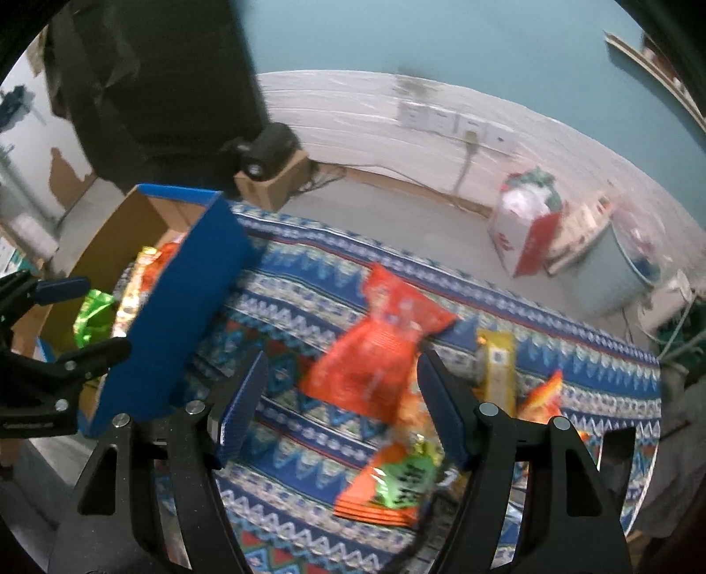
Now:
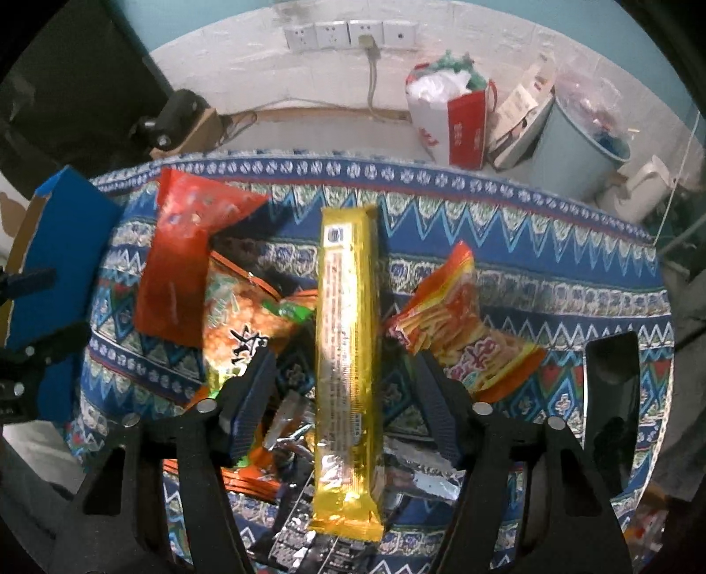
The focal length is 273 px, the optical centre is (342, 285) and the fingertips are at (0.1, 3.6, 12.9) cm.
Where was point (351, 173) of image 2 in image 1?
[499, 305]
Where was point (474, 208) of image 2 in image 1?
[563, 343]
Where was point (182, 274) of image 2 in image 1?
[394, 367]
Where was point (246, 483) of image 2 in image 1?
[401, 518]
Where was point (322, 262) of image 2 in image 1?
[487, 373]
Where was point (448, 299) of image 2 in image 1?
[547, 403]
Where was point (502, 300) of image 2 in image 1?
[564, 402]
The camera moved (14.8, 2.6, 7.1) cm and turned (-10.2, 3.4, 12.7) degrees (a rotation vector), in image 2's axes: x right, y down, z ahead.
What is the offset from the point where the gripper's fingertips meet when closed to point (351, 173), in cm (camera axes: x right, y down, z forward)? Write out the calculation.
Same point in image 1: (499, 305)
Lens distortion: too large to triangulate
Estimated depth ≈ 20.4 cm
Right of the camera ≈ 0.7 cm
Down from the camera ≈ -8.9 cm
Offset = (right, down, depth) - fingertips = (0.7, -8.9, 20.4) - (0.1, 3.6, 12.9) = (0.6, -12.5, 7.5) cm
Would the fingertips close on that exact spot? no
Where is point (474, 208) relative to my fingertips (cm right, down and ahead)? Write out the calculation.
Same point in image 1: (563, 343)
Lens distortion: too large to triangulate
Estimated depth ≈ 18.5 cm
Right of the camera ≈ 10.1 cm
Down from the camera ≈ -5.9 cm
Offset = (right, down, depth) - fingertips = (10.1, -5.9, 18.5) - (0.1, 3.6, 12.9) = (10.0, -9.5, 5.6) cm
Would the fingertips close on that exact spot? no
